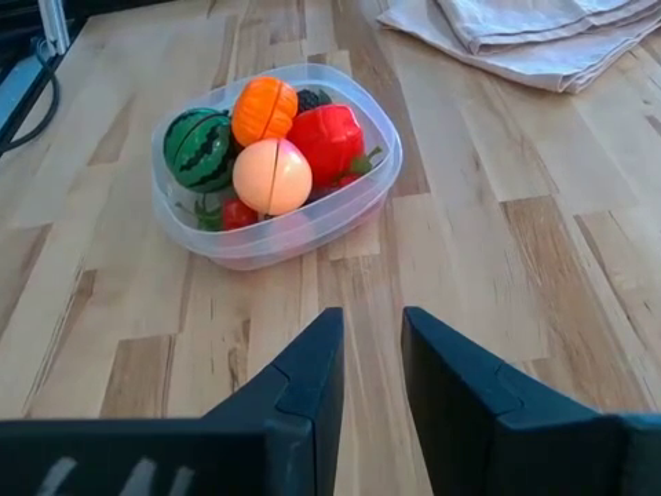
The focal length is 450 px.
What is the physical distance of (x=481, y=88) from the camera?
1.294 ft

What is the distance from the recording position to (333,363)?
3.04 inches

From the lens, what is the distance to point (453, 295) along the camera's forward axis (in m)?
0.267

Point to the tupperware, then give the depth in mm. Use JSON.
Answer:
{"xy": [288, 245], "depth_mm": 265}

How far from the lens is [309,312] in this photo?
0.274m

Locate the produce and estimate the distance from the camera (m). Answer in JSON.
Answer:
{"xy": [270, 175], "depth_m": 0.264}

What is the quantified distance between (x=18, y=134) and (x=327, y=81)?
333 mm

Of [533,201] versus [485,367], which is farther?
[533,201]

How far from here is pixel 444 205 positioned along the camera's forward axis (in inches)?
12.34

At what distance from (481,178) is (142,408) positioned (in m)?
0.268

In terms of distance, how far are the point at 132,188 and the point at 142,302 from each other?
12.3cm

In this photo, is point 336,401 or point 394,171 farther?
point 394,171

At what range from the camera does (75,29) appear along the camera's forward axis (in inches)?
23.97

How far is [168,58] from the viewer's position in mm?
518

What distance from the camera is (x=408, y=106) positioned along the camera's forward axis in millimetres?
393

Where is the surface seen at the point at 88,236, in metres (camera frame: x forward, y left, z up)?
(0.346, 0.186, 0.009)

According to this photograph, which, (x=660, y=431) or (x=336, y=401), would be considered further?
(x=336, y=401)

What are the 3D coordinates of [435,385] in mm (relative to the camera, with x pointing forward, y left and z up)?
(79, -19, -24)

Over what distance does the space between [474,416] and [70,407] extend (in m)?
0.267
